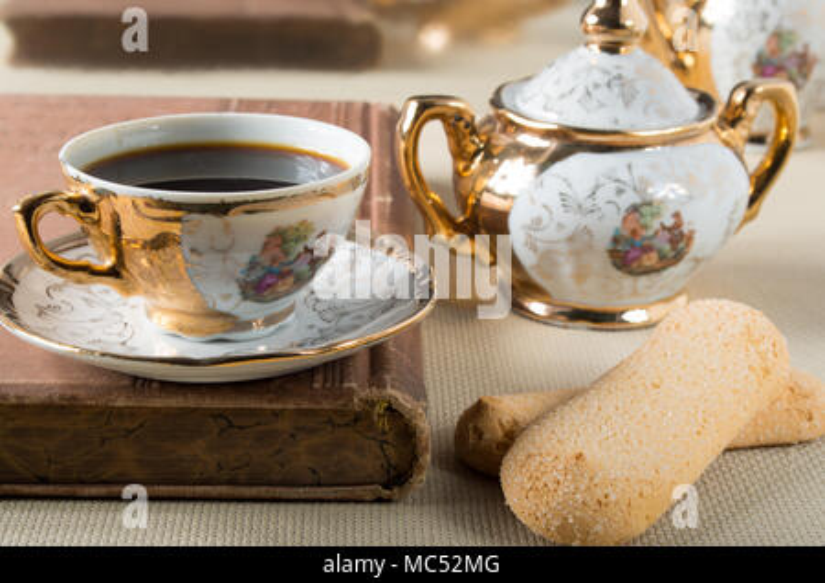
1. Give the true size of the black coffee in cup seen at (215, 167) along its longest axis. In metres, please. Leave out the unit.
0.069
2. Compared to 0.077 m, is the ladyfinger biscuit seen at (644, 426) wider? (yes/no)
No.
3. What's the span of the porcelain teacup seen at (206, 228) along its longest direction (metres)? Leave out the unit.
0.083
